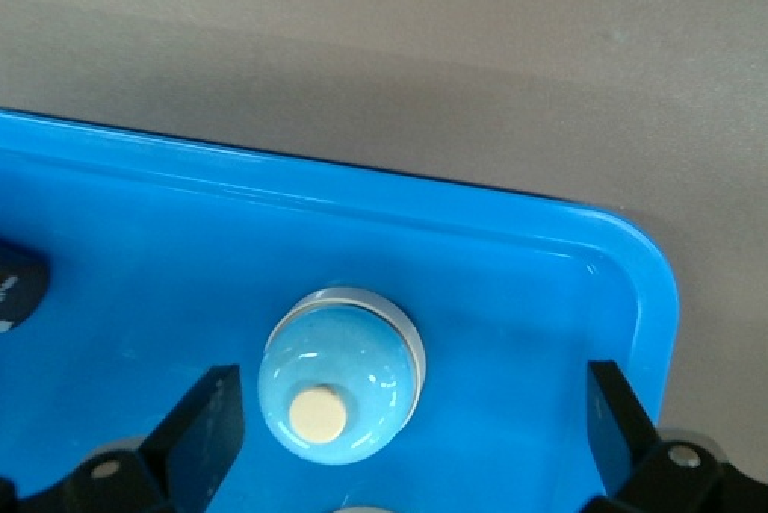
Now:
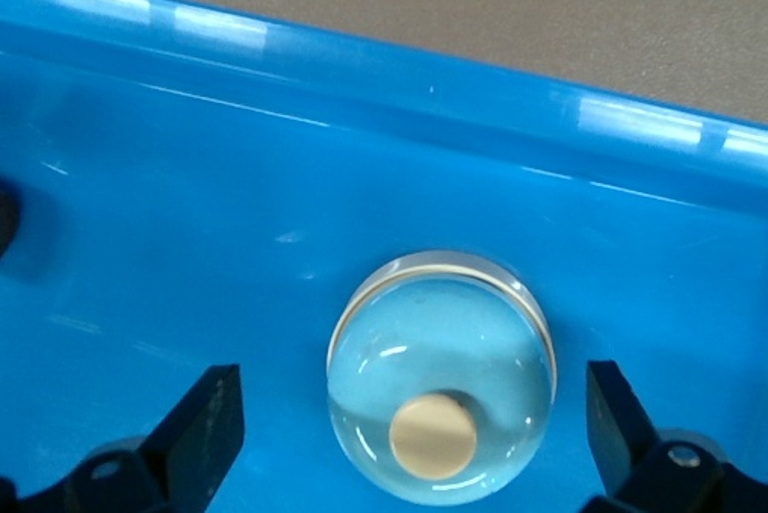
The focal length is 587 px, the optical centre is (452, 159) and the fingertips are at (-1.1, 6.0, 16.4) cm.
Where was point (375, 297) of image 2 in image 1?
[292, 321]
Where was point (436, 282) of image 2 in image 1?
[327, 311]
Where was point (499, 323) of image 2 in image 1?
[365, 337]
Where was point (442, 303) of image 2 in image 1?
[326, 326]
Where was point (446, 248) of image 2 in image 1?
[346, 285]
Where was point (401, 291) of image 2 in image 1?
[304, 318]
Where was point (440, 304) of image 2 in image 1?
[325, 327]
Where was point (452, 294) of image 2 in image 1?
[334, 319]
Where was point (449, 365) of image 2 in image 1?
[328, 366]
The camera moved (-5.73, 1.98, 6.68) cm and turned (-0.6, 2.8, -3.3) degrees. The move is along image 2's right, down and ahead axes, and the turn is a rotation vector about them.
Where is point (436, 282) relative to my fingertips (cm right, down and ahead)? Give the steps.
Same point in image 1: (327, 311)
Lens distortion: small
Corrected for the turn = (327, 311) rotated by (0.6, -2.8, 3.3) degrees = (289, 298)
Shift in x = 289 - 436 = -147 px
Pixels from centre = 289 - 452 = -163 px
Depth = (focal length × move right - pixels from centre × move ahead) / shift = (587 × (-5.73) - (-163) × 6.68) / (-147) = (-3363.51 - (-1088.84)) / (-147) = -2274.67 / (-147) = 15.5 cm
Right of the camera = (x - centre x) × depth / focal length = (436 - 452) × 15.5 / 587 = -0.4 cm
Down from the camera = (y - centre y) × depth / focal length = (282 - 159) × 15.5 / 587 = 3.2 cm
From the fingertips = (right, down, depth) - fingertips = (-0.4, 3.2, 15.5) - (-1.1, 6.0, 16.4) = (0.7, -2.8, -0.9) cm
Would closing now pinch that exact spot? no
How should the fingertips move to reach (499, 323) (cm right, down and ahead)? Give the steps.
Same point in image 1: (365, 337)
Lens distortion: small
Corrected for the turn = (365, 337) rotated by (0.6, -2.8, 3.3) degrees = (326, 326)
Shift in x = 326 - 499 = -173 px
Pixels from centre = 326 - 452 = -126 px
Depth = (focal length × move right - pixels from centre × move ahead) / shift = (587 × (-5.73) - (-126) × 6.68) / (-173) = (-3363.51 - (-841.68)) / (-173) = -2521.83 / (-173) = 14.6 cm
Right of the camera = (x - centre x) × depth / focal length = (499 - 452) × 14.6 / 587 = 1.2 cm
Down from the camera = (y - centre y) × depth / focal length = (323 - 159) × 14.6 / 587 = 4.1 cm
From the fingertips = (right, down, depth) - fingertips = (1.2, 4.1, 14.6) - (-1.1, 6.0, 16.4) = (2.3, -1.9, -1.8) cm
Would closing now pinch that exact spot? no
